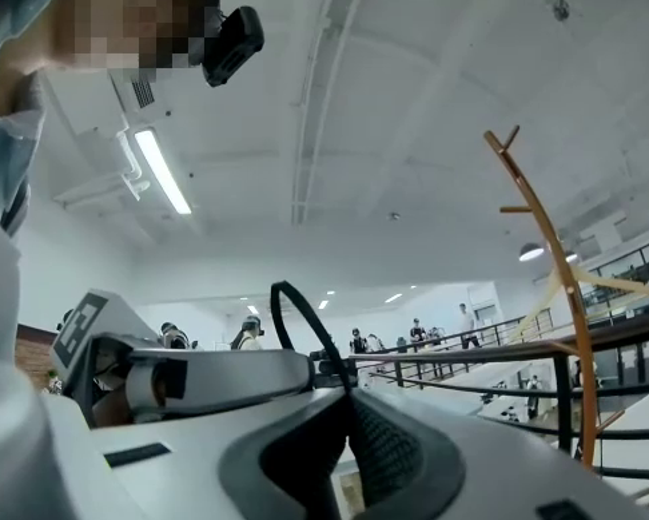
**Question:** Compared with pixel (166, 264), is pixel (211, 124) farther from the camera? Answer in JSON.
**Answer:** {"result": false}

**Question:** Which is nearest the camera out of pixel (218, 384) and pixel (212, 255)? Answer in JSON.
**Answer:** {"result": "pixel (218, 384)"}

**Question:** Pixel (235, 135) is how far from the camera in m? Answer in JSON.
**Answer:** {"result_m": 2.12}

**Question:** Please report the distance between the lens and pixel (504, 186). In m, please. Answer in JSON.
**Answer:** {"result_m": 2.89}

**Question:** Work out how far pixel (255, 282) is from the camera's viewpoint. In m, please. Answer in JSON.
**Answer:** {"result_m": 3.32}

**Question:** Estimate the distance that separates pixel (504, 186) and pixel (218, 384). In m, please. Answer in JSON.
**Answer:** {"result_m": 4.69}

